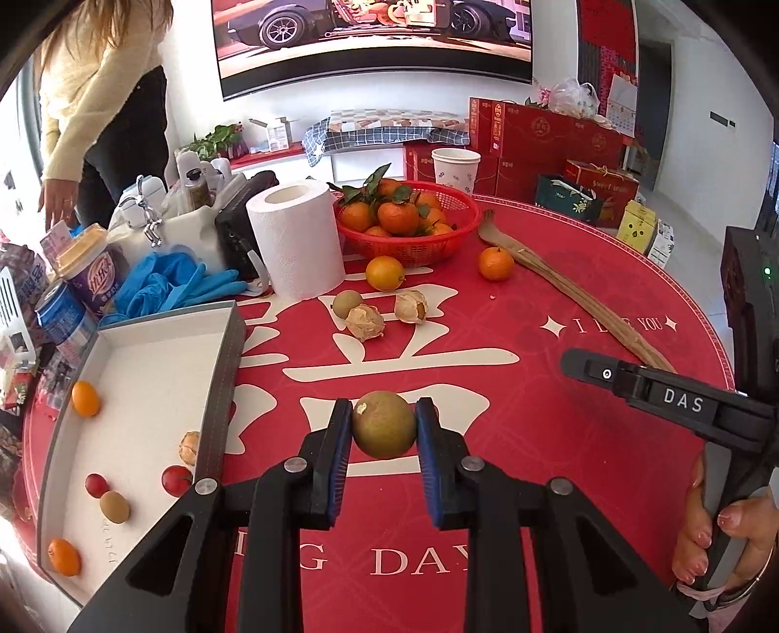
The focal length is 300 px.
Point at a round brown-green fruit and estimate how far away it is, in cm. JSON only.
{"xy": [383, 425], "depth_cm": 10.6}
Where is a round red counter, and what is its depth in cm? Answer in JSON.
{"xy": [560, 438], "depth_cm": 17.5}
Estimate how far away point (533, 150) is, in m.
1.110
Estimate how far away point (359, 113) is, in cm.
135.7
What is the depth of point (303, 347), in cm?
24.8
